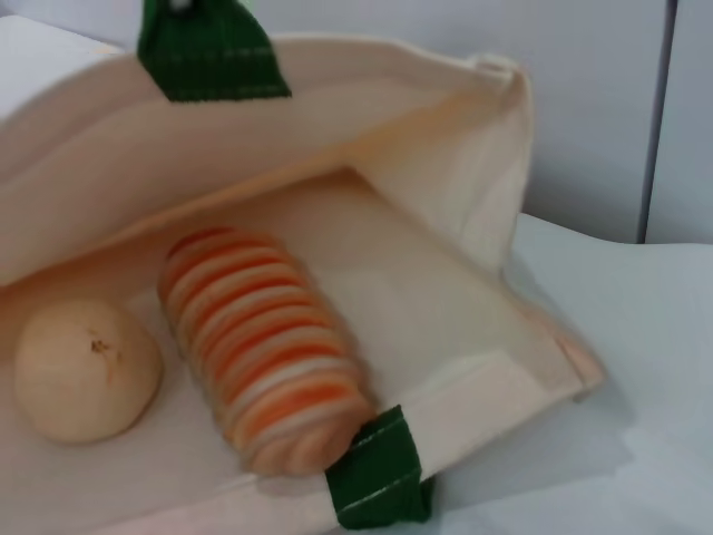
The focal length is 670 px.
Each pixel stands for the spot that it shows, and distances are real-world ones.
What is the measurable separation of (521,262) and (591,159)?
2.96 inches

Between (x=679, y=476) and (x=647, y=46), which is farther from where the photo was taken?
(x=647, y=46)

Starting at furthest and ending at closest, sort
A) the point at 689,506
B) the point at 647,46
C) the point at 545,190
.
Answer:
the point at 545,190 → the point at 647,46 → the point at 689,506

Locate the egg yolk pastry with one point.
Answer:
(84, 369)

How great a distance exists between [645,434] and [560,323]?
0.06 meters

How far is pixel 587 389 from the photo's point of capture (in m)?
0.26

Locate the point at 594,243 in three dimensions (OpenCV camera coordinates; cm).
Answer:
(11.3, -1.2, 33.4)

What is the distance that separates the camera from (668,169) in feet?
1.09

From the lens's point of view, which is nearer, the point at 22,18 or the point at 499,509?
the point at 499,509

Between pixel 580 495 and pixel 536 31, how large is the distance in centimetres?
22.3

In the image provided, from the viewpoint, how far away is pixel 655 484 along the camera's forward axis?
0.24 m

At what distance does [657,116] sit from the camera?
31.7 centimetres

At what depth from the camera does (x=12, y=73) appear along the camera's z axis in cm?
68.2

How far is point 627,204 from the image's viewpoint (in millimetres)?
361

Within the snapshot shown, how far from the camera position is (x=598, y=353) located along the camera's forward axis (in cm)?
28.0

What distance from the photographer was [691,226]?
34.0 centimetres

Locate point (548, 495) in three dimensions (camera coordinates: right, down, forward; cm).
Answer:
(6.5, 8.0, 23.9)
